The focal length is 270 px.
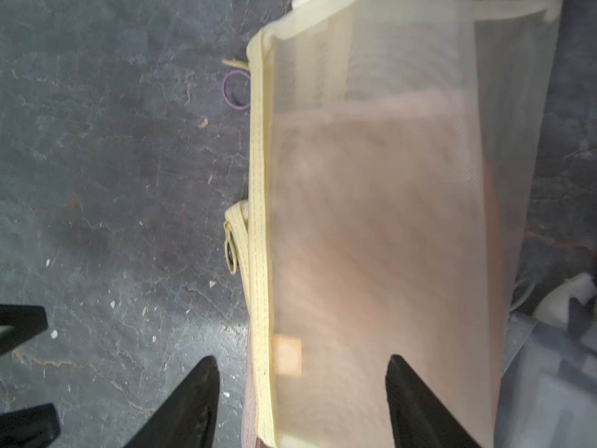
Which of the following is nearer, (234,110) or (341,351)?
(341,351)

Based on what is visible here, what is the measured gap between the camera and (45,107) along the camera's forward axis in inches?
10.01

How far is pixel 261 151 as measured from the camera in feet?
0.519

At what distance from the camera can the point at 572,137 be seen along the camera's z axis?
0.148 metres

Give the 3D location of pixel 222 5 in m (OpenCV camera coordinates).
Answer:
(-0.056, -0.153, 0.206)

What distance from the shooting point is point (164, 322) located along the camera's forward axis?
218mm

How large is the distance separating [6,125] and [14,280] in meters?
0.138

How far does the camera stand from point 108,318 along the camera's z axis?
9.18 inches

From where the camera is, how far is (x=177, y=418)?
0.228 feet

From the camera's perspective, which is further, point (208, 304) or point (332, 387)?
point (208, 304)

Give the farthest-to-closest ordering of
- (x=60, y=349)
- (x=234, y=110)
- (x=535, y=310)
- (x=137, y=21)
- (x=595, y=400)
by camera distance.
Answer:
(x=60, y=349) > (x=137, y=21) > (x=234, y=110) > (x=535, y=310) > (x=595, y=400)

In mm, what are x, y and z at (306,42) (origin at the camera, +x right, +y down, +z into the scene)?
(5, -105, 170)

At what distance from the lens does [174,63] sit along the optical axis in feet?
0.713

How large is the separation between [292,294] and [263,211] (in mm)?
47

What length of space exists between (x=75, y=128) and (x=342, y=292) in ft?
0.873

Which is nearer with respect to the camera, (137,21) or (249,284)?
(249,284)

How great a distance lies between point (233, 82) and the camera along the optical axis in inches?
7.99

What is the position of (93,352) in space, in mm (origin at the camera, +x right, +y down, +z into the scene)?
(-174, 102, 237)

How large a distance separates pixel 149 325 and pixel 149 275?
37mm

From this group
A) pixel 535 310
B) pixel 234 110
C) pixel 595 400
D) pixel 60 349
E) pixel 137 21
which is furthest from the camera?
pixel 60 349

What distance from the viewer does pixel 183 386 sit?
0.080 m

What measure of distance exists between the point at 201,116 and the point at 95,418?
0.823 ft

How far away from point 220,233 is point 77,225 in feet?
0.462
